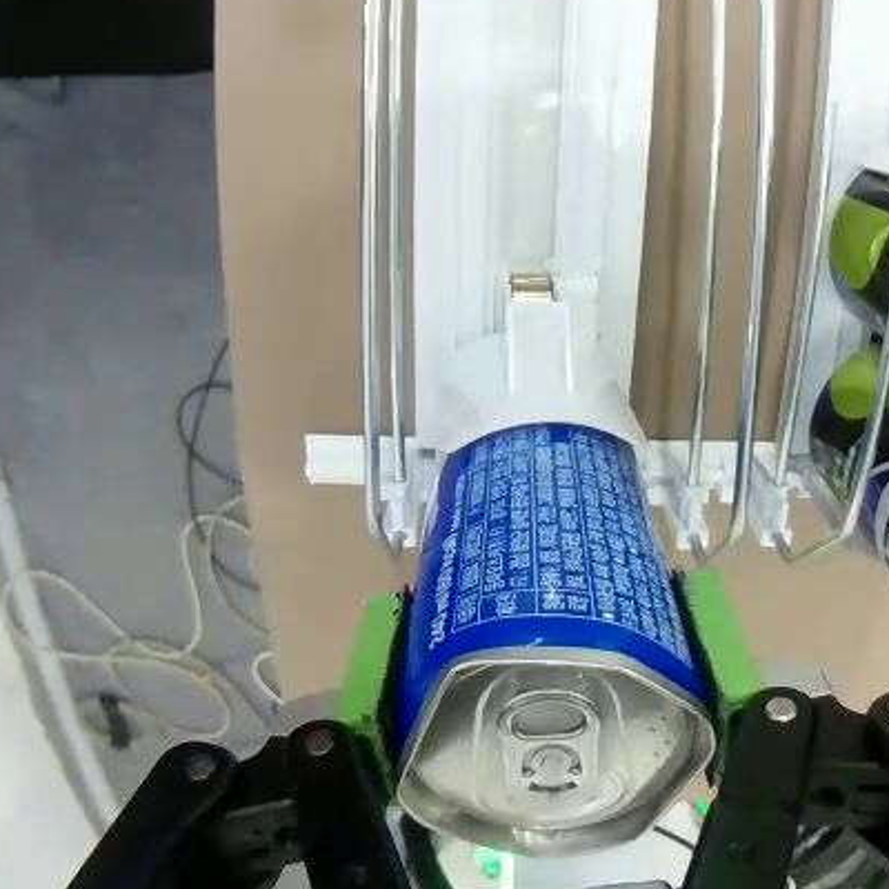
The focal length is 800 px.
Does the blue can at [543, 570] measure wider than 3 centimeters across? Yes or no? yes
